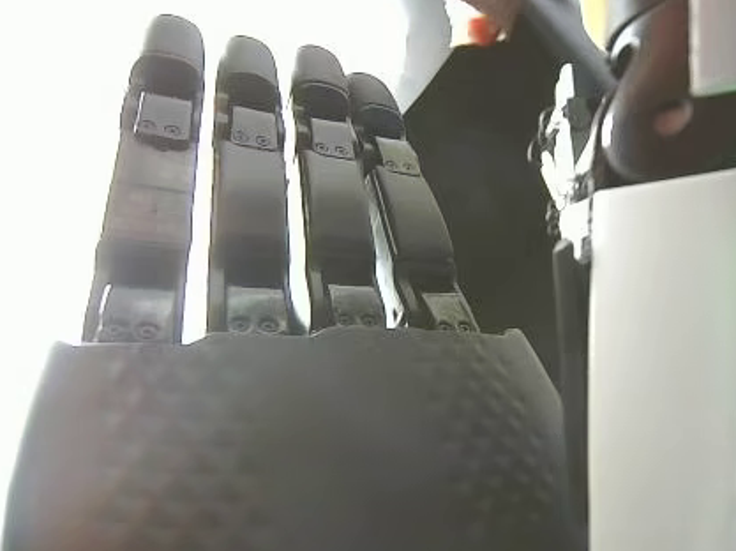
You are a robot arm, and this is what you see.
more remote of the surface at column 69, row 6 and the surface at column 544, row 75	surface at column 544, row 75
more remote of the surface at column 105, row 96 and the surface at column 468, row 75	surface at column 468, row 75
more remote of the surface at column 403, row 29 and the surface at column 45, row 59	surface at column 403, row 29
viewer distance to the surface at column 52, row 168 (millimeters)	496
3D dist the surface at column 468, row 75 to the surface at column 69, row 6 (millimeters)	396
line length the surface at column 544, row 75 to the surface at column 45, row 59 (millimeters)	522
